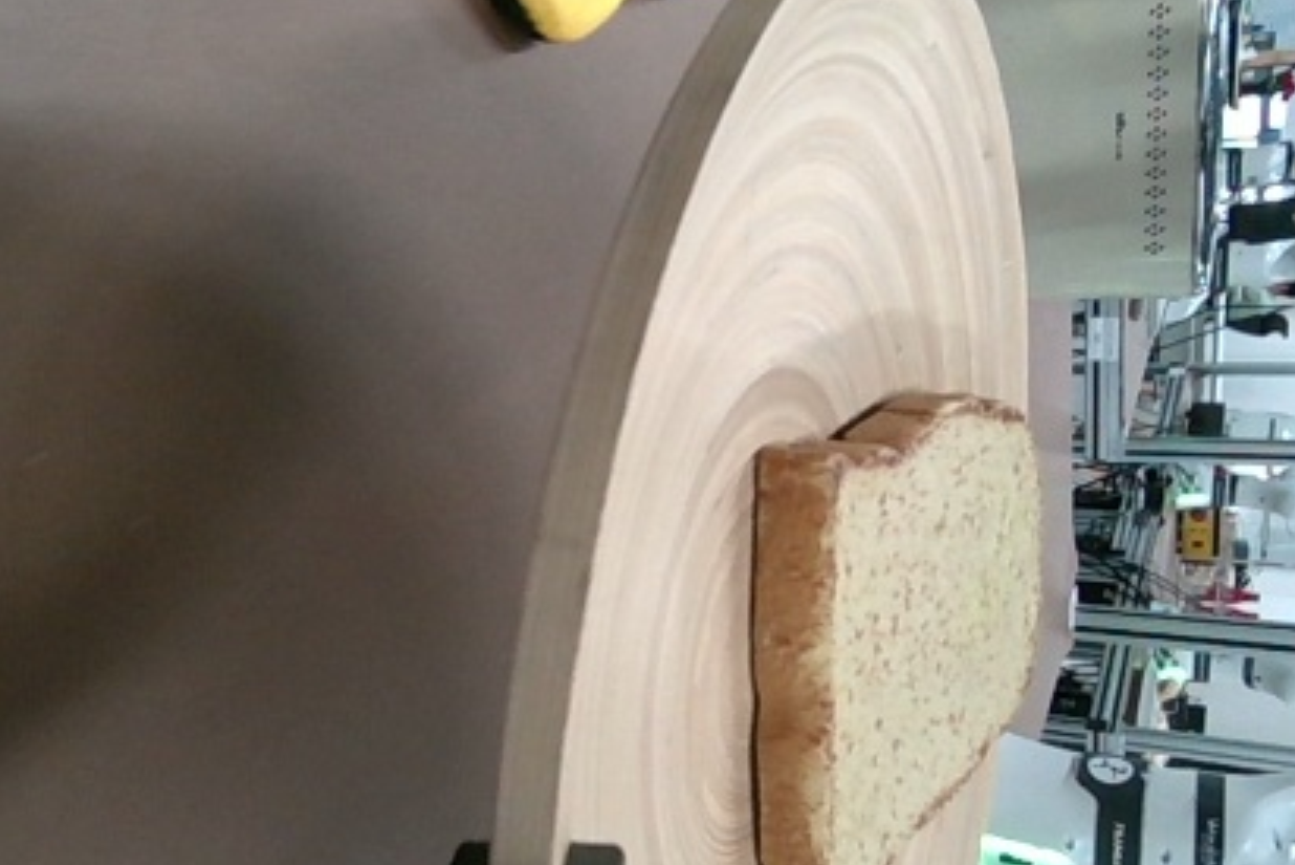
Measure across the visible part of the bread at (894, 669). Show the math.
True size ≈ 11.3 cm
Endpoints: (894, 397), (894, 863)
Size in the image = 863 - 397 = 466 px
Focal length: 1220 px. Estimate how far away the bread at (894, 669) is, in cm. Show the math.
Distance from the camera = focal length · true size / size in the image = 1220 · 11.3 / 466 = 29.6 cm
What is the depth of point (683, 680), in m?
0.232
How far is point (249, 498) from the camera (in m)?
0.292
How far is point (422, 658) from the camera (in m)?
0.356
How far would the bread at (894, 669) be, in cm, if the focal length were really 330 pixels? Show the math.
Distance from the camera = focal length · true size / size in the image = 330 · 11.3 / 466 = 8.0 cm
